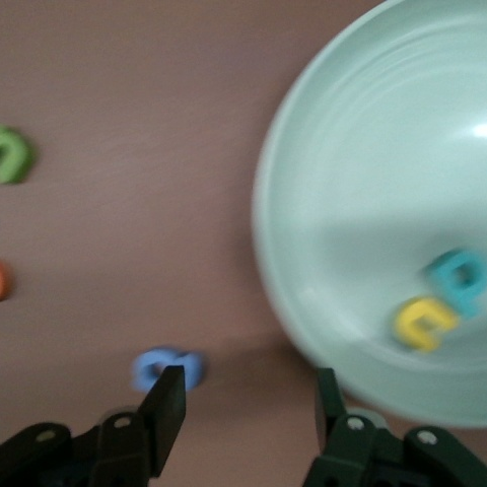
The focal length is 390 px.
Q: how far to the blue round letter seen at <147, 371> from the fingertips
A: ~7.7 cm
